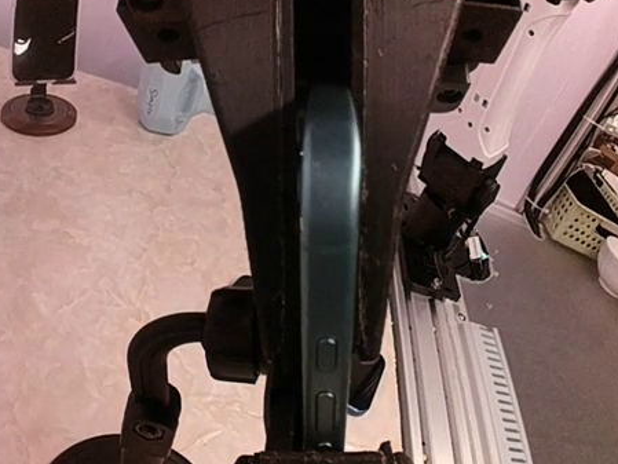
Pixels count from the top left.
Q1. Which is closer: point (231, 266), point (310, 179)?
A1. point (310, 179)

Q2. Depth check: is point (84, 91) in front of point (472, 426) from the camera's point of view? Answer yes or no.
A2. No

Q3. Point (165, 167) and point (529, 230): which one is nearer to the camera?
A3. point (165, 167)

